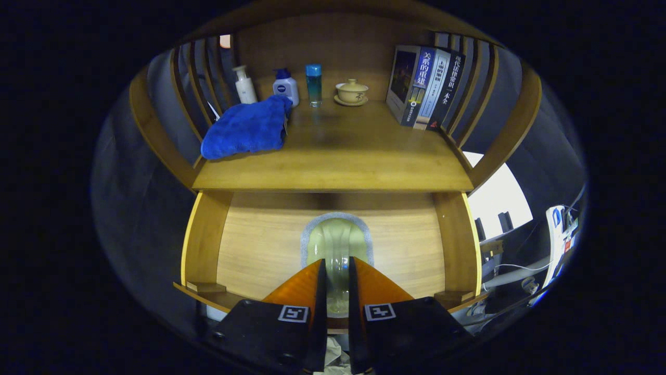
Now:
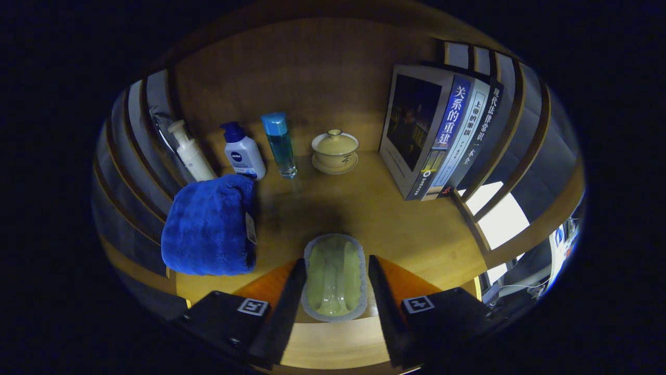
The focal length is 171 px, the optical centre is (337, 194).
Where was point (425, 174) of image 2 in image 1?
[412, 104]
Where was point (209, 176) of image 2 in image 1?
[255, 102]
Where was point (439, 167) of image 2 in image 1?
[422, 100]
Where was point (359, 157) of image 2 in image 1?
[369, 100]
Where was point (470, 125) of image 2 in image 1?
[439, 74]
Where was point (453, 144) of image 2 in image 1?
[429, 85]
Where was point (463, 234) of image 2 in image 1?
[448, 154]
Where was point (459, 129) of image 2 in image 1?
[430, 76]
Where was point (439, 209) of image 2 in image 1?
[428, 135]
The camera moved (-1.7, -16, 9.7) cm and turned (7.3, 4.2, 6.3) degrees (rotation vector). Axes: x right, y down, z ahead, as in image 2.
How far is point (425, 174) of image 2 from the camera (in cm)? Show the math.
Match in image 1: (412, 104)
Lens distortion: too large to triangulate
Depth by eye ≈ 22.9 cm
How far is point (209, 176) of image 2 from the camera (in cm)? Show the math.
Match in image 1: (255, 102)
Lens distortion: too large to triangulate
Depth by eye ≈ 27.3 cm
